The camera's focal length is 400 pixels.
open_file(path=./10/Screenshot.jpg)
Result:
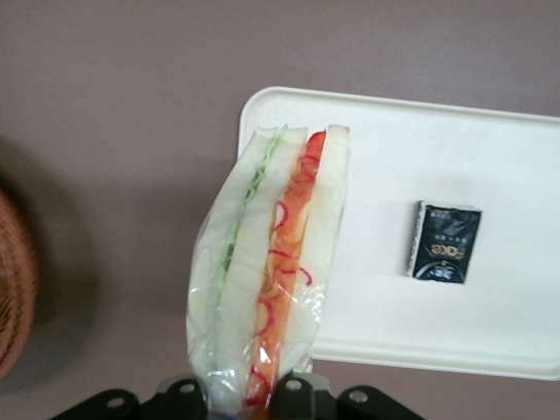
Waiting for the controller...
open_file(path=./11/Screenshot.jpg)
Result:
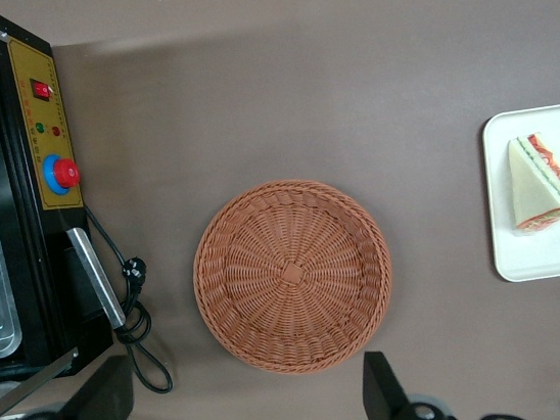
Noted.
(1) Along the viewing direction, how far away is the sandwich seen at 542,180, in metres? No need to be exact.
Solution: 0.53 metres
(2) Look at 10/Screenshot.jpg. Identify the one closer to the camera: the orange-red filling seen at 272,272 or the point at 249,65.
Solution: the orange-red filling seen at 272,272
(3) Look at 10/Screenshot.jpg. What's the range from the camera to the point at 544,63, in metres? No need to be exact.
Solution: 0.36 metres
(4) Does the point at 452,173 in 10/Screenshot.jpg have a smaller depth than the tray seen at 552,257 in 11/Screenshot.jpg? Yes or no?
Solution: yes
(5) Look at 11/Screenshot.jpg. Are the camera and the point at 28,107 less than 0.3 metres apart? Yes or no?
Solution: no
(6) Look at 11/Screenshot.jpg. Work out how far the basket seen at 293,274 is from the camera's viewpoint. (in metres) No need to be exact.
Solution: 0.62 metres
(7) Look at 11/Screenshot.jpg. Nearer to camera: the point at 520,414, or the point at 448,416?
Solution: the point at 448,416
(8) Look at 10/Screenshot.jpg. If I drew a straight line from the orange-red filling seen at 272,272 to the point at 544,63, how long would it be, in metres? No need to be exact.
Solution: 0.37 metres
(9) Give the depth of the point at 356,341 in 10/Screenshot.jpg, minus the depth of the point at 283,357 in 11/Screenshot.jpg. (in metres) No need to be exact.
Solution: -0.19 metres
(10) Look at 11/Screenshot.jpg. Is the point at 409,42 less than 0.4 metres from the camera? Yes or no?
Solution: no
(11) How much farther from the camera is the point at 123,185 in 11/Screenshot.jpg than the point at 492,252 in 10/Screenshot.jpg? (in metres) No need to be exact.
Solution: 0.26 metres
